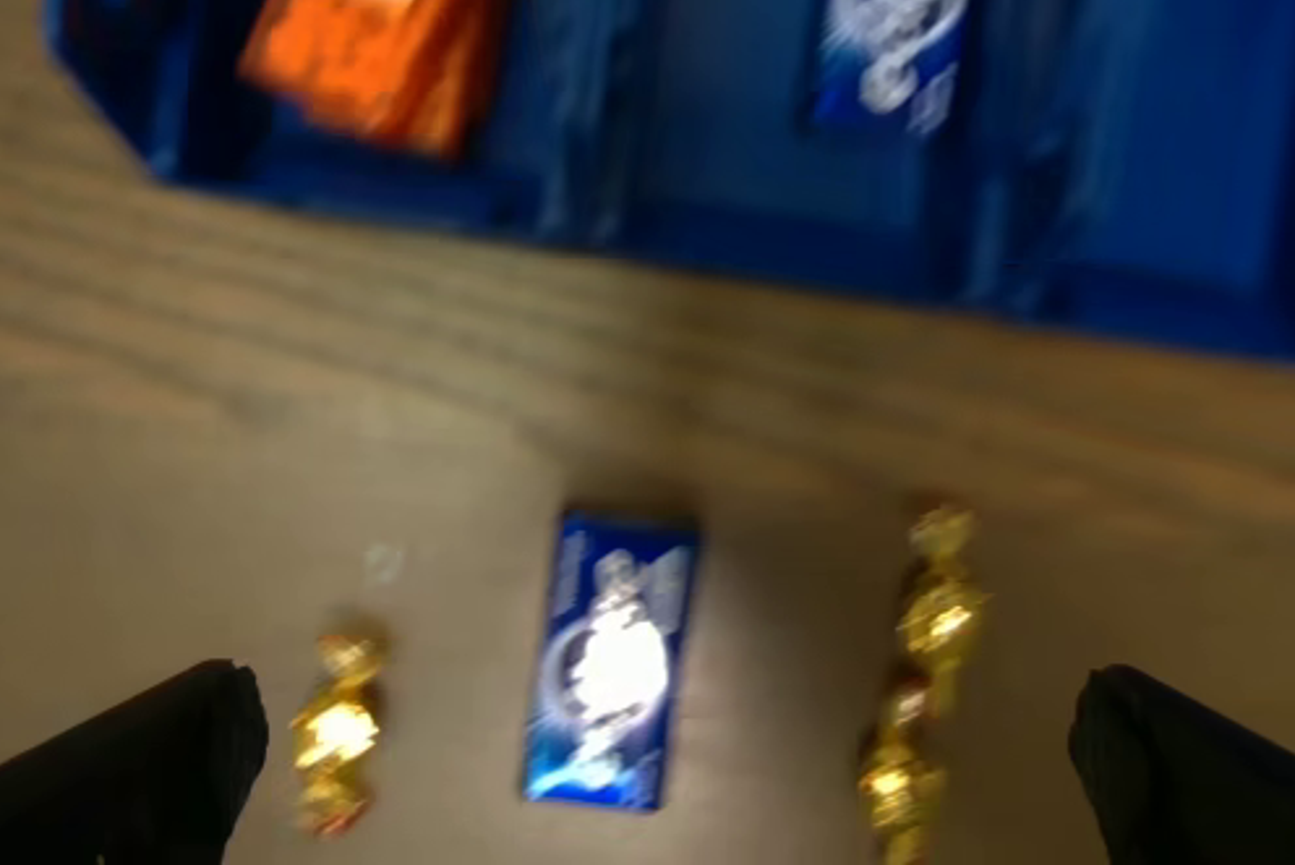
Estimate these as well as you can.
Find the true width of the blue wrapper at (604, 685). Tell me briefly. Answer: 0.04 m
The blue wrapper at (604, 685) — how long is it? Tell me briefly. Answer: Roughly 0.07 m.
